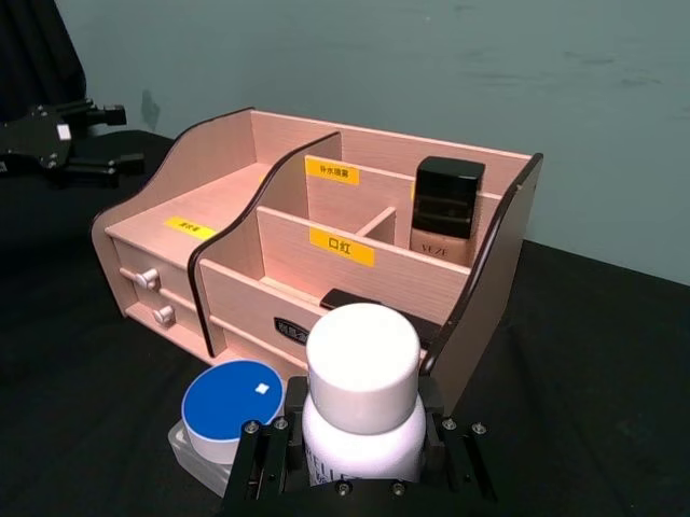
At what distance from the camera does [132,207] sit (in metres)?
0.343

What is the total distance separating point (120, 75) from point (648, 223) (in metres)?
0.909

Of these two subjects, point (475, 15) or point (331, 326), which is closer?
point (331, 326)

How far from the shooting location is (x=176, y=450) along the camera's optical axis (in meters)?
0.231

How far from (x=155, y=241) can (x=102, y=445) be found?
0.454ft

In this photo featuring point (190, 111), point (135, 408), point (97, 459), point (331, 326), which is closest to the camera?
point (331, 326)

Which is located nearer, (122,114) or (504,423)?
(504,423)

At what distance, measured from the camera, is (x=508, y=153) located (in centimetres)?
30.1

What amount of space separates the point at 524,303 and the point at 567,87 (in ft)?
0.671

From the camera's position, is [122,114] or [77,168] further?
[122,114]

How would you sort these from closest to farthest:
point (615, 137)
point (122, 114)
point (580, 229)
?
point (615, 137)
point (122, 114)
point (580, 229)

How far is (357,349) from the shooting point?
0.404 ft

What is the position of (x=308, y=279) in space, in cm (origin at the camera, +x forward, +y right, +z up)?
(30.6, -2.4, -1.5)

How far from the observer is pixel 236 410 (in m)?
0.217

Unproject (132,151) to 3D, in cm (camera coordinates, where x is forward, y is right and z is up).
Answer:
(75.2, -37.5, 19.2)

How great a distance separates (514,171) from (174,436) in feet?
0.906

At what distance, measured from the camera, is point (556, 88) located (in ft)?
1.294

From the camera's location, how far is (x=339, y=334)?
5.07 inches

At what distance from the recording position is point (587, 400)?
28.1cm

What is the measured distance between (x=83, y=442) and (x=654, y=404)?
371 millimetres

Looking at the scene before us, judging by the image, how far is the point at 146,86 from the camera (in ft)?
2.604

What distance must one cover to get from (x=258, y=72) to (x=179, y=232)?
381 millimetres

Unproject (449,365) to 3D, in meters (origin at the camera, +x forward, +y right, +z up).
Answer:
(0.220, 0.055, -0.055)
